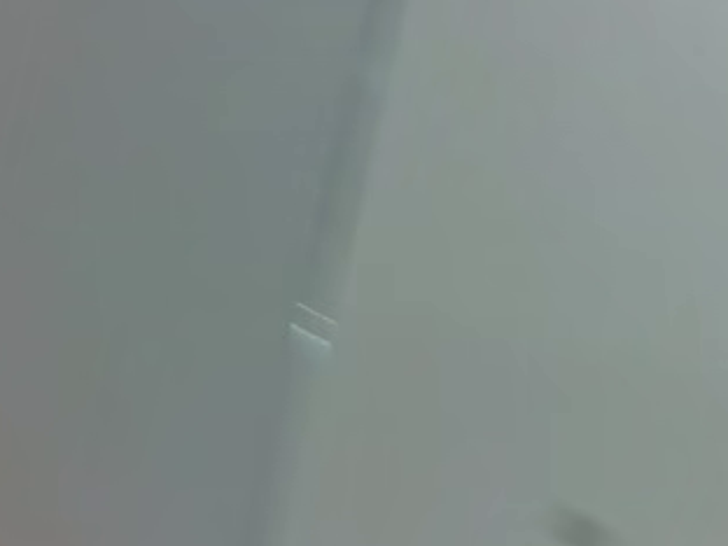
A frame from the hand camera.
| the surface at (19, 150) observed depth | 22.4in |
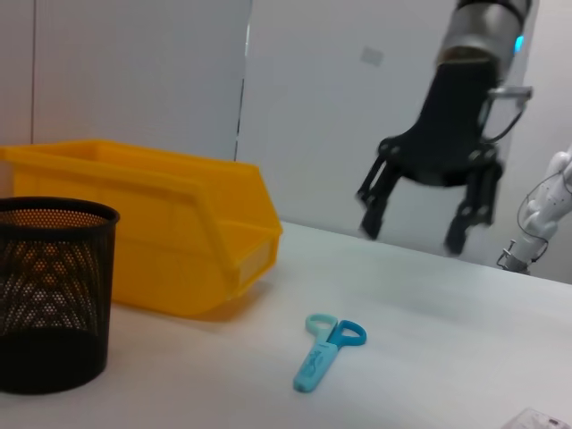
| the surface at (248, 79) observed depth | 33.5in |
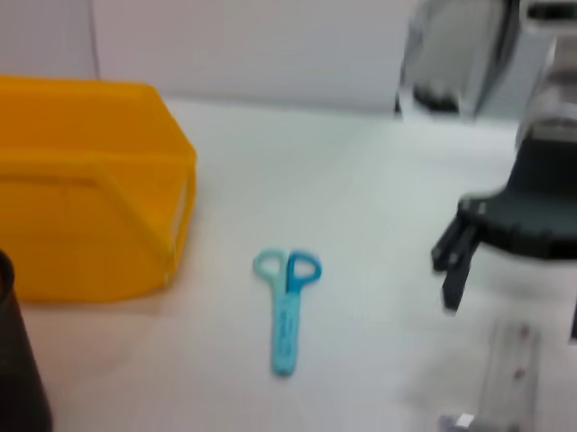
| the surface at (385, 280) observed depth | 16.8in |
